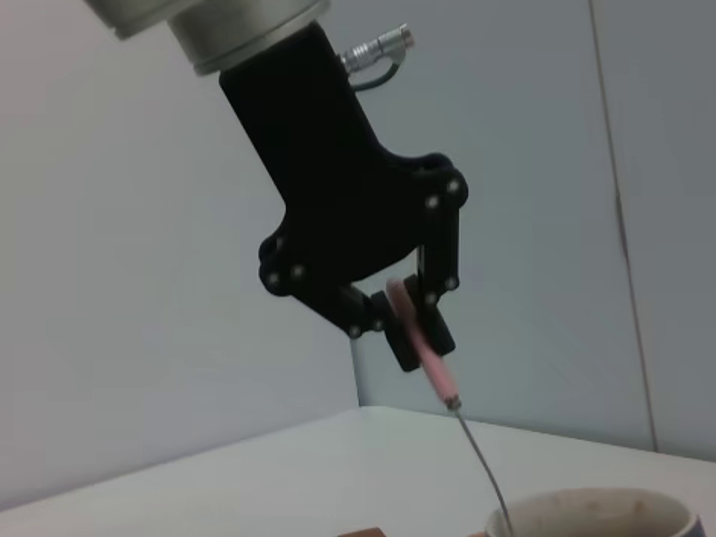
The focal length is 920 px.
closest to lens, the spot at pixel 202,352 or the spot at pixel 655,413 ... The spot at pixel 655,413.
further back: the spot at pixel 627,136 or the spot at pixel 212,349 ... The spot at pixel 212,349.
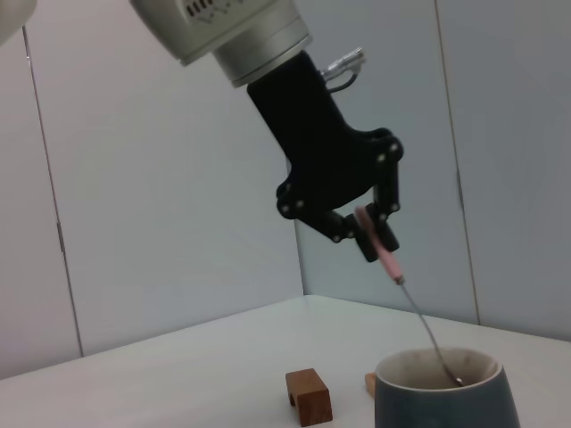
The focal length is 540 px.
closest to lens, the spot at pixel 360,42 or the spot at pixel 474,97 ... The spot at pixel 474,97.
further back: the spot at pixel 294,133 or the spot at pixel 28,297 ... The spot at pixel 28,297.
